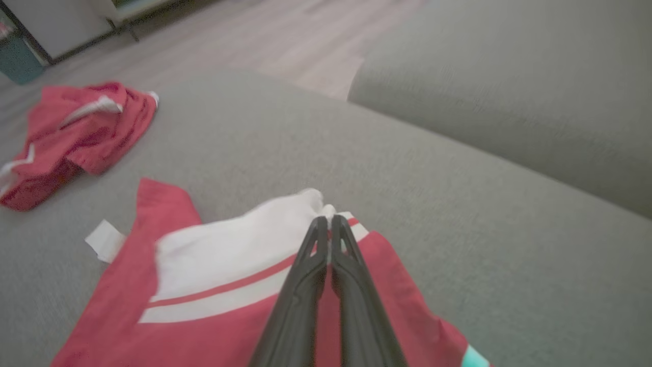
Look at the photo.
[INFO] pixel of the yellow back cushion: Not in this picture
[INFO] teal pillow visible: Nope
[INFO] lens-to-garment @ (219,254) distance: 7.0 inches
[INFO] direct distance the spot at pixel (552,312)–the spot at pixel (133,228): 12.1 inches
